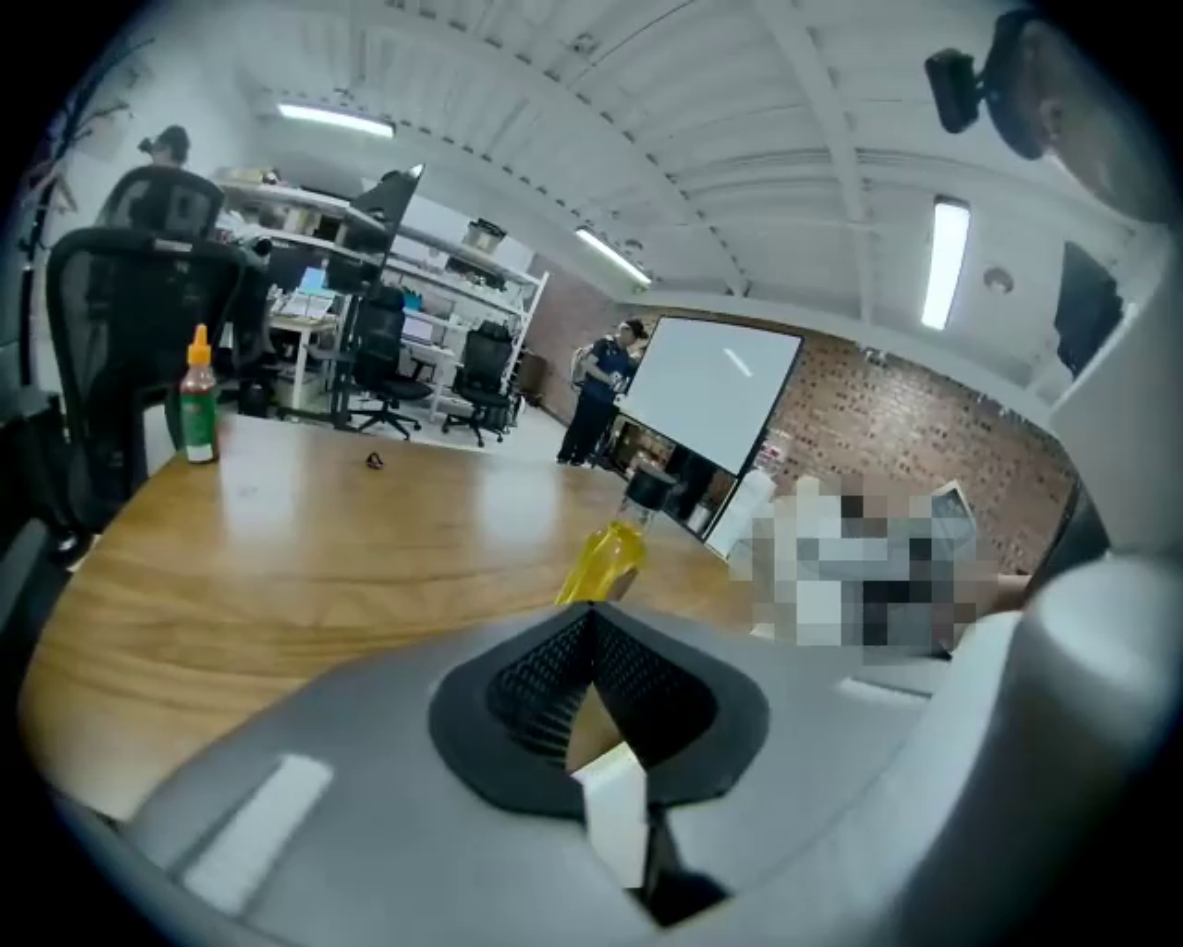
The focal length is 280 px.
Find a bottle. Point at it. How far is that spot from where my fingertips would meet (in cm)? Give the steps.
Where the fingertips would meet: at (610, 596), depth ≈ 11.0 cm
Bottle: at (610, 563), depth ≈ 21.6 cm
Ahead = object depth - fingertip depth = 21.6 - 11.0 = 10.6 cm
Right of the fingertips ≈ 0.8 cm
Down from the fingertips ≈ 2.3 cm
Straight-line distance = sqrt(ahead^2 + right^2 + down^2) = sqrt(10.6^2 + 0.8^2 + 2.3^2) = 10.9 cm
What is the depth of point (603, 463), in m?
3.77
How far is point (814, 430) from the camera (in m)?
2.32
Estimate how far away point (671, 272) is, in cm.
350.7
